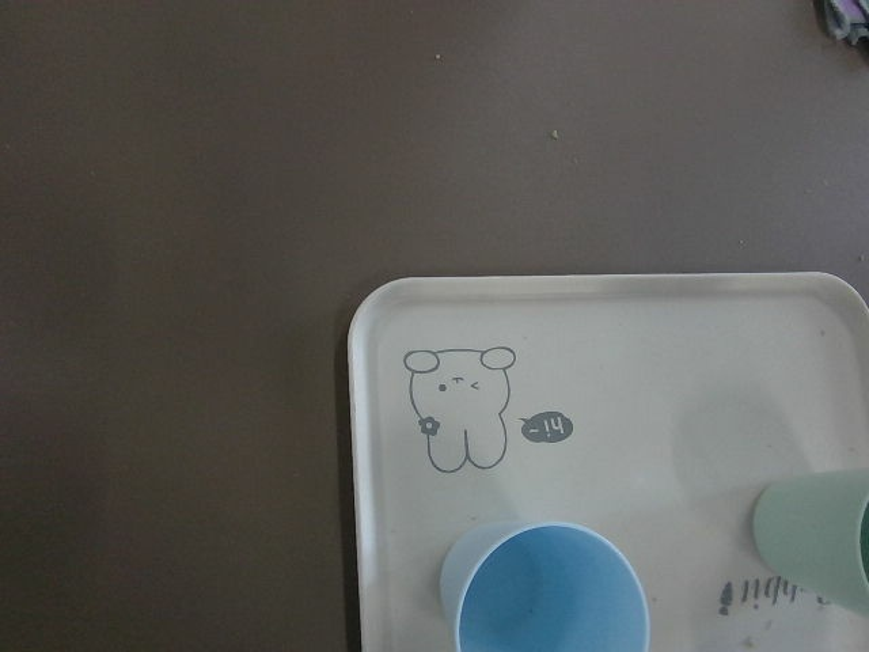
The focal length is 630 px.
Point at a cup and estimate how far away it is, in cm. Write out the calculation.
Location: (809, 516)
Endpoints: (811, 474), (811, 588)
Apparent span = 588 − 474 = 114 px
Real span ≈ 5.6 cm
Depth = focal length × real span ÷ apparent span = 630 × 5.6 ÷ 114 = 30.9 cm
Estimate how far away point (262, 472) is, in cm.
30.6
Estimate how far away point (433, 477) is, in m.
0.32
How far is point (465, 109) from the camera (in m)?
0.36
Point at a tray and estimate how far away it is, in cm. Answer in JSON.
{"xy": [634, 408], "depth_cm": 34.6}
